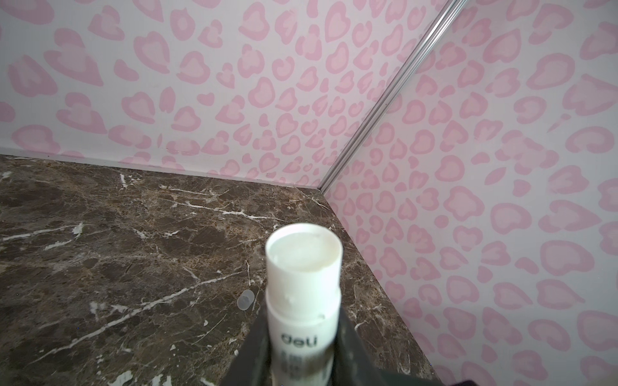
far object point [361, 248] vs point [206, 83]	point [361, 248]
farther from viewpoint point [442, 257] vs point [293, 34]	point [442, 257]
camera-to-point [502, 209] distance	52.2 centimeters
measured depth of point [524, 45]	51.1 centimeters
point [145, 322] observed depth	31.7 centimeters
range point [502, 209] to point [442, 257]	18.0 centimeters
